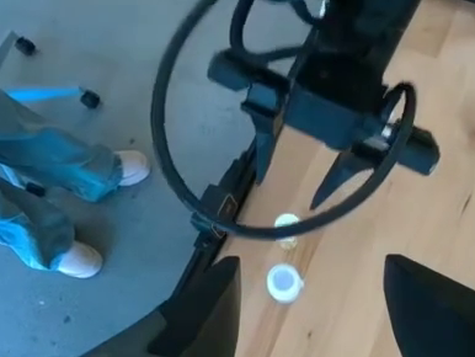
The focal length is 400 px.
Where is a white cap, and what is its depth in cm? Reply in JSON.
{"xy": [284, 282], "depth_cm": 37.6}
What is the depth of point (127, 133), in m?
1.438
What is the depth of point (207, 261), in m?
0.449
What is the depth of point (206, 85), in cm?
149.1
